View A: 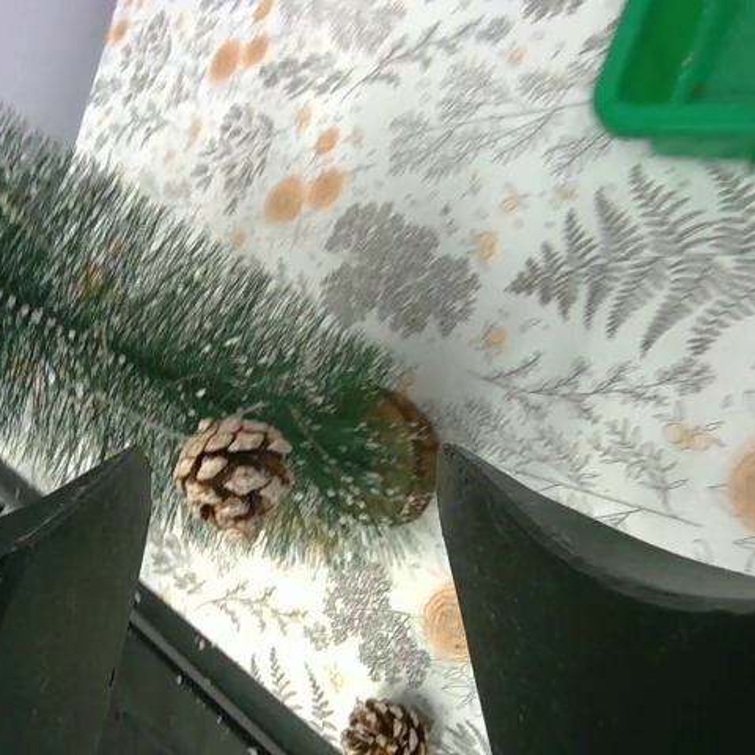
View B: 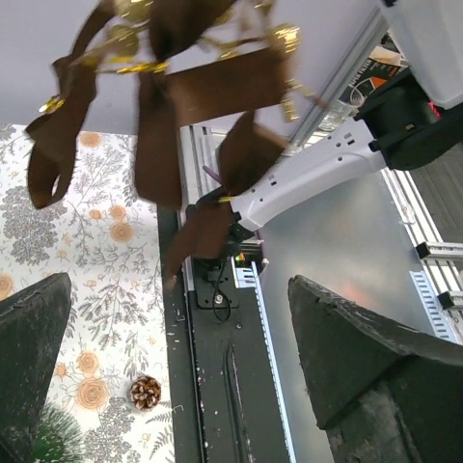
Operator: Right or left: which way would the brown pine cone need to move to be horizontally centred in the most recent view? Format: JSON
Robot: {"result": "right"}
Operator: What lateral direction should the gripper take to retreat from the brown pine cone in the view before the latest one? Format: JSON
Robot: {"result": "right"}
